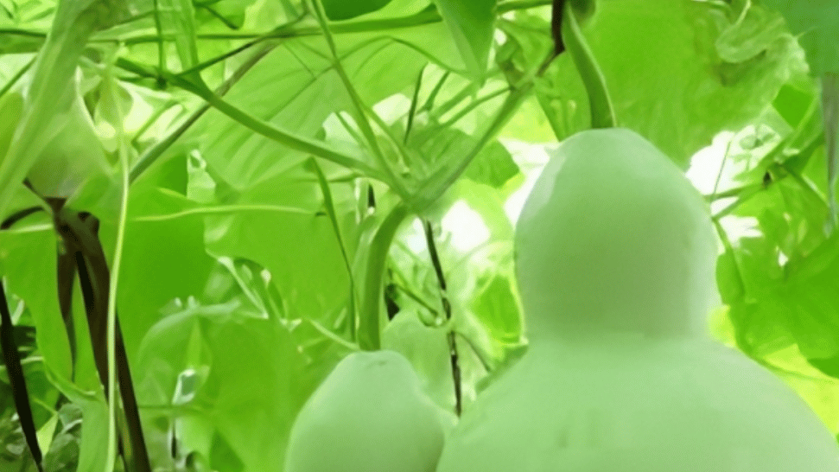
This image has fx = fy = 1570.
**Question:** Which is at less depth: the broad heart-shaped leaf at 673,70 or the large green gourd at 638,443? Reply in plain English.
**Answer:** Checking the broad heart-shaped leaf at 673,70 against the large green gourd at 638,443, the one with less depth is the large green gourd.

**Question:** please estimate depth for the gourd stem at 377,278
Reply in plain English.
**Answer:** In camera coordinates, the gourd stem at 377,278 has a depth of 32.3 inches.

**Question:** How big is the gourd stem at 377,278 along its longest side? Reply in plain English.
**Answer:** Lengthwise, the gourd stem at 377,278 comes in at around 3.1 inches.

